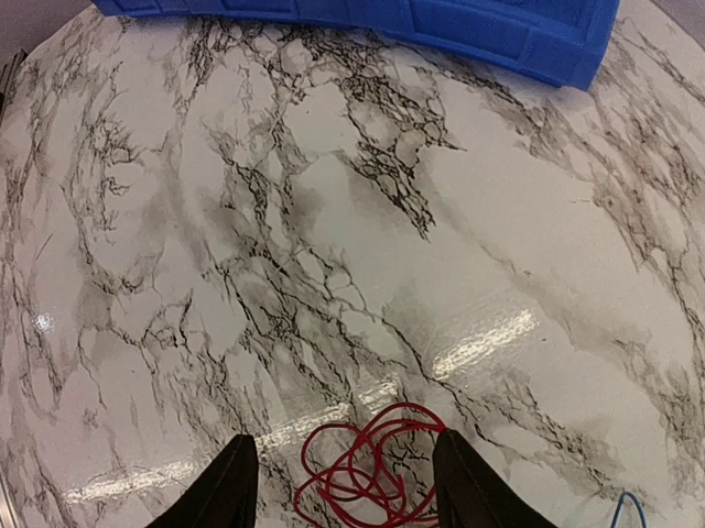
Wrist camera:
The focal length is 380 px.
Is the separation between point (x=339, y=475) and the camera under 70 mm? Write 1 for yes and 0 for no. 0
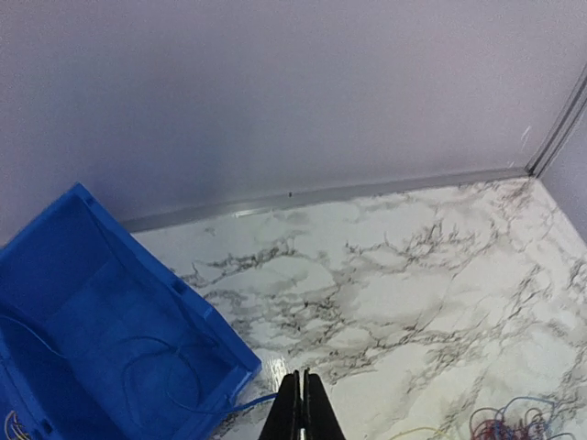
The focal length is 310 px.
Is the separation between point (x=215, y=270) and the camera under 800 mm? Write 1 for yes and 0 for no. 1
